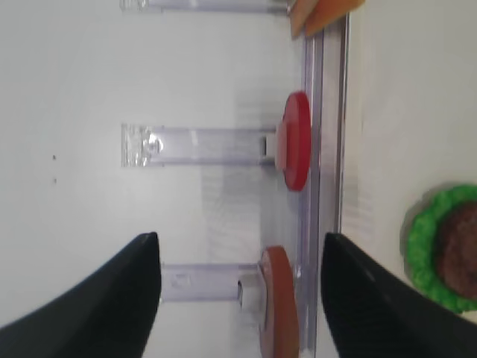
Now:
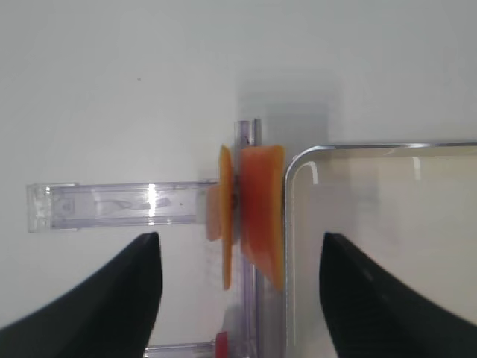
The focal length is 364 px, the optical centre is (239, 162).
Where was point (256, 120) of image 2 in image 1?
out of view
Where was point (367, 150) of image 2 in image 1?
out of view
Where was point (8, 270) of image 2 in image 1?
[94, 48]
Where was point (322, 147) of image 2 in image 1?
out of view
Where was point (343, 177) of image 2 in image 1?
out of view
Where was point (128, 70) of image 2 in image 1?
out of view
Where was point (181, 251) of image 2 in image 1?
[248, 43]
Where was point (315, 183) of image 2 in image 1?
out of view
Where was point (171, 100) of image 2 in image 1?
out of view
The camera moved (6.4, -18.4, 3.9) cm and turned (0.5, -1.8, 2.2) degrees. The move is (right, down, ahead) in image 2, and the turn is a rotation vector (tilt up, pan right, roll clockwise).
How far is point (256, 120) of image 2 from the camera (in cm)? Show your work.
Same point in image 1: out of view, so can't triangulate
Depth ≈ 30.7 cm
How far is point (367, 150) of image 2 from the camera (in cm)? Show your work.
Same point in image 1: out of view, so can't triangulate
Depth ≈ 30.1 cm
